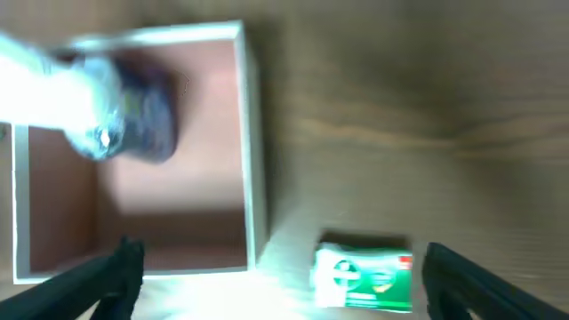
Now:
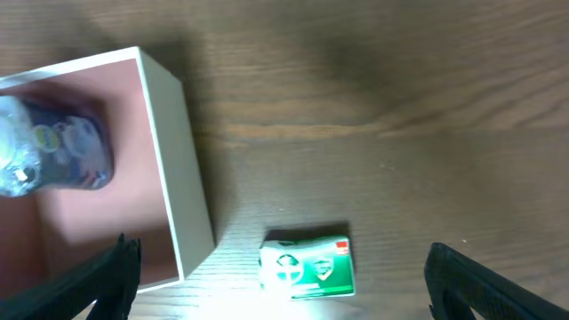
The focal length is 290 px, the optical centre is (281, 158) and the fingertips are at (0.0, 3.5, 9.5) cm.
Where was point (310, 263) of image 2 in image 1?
[368, 273]
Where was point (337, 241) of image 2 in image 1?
[401, 255]
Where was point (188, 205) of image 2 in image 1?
[257, 194]
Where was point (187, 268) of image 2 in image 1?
[256, 259]
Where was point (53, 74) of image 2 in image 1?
[147, 43]
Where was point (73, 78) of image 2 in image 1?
[161, 49]
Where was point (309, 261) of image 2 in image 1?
[368, 271]
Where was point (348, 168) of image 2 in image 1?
[417, 181]
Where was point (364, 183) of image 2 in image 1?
[430, 199]
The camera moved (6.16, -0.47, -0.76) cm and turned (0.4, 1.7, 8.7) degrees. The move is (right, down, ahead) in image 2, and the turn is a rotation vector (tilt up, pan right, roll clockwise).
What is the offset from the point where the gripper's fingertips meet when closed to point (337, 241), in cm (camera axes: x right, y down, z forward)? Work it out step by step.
Match in image 1: (401, 255)
Lens distortion: small
Corrected for the turn = (401, 255) rotated by (-0.4, -1.7, -8.7) degrees = (405, 238)
Parallax in x = 405 − 337 = 68 px
Pixels from centre = 405 − 281 = 124 px
Depth = (focal length × move right − pixels from centre × move ahead) / parallax = (290 × 6.16 − 124 × (-0.76)) / 68 = (1786.4 − (-94.24)) / 68 = 1880.64 / 68 = 27.7 cm
Right of the camera = (x − centre x) × depth / focal length = (337 − 281) × 27.7 / 290 = 5.3 cm
Down from the camera = (y − centre y) × depth / focal length = (241 − 158) × 27.7 / 290 = 7.9 cm
Offset = (right, down, depth) − fingertips = (5.3, 7.9, 27.7) − (0.0, 3.5, 9.5) = (5.3, 4.4, 18.2) cm
Between the fingers? no
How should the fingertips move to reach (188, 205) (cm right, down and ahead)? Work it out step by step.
Match in image 1: (257, 194)
Lens distortion: small
Corrected for the turn = (257, 194) rotated by (-0.4, -1.7, -8.7) degrees = (254, 200)
Parallax in x = 254 − 188 = 66 px
Pixels from centre = 254 − 281 = -27 px
Depth = (focal length × move right − pixels from centre × move ahead) / parallax = (290 × 6.16 − (-27) × (-0.76)) / 66 = (1786.4 − 20.52) / 66 = 1765.88 / 66 = 26.8 cm
Right of the camera = (x − centre x) × depth / focal length = (188 − 281) × 26.8 / 290 = -8.6 cm
Down from the camera = (y − centre y) × depth / focal length = (205 − 158) × 26.8 / 290 = 4.3 cm
Offset = (right, down, depth) − fingertips = (-8.6, 4.3, 26.8) − (0.0, 3.5, 9.5) = (-8.6, 0.8, 17.3) cm
Between the fingers? no
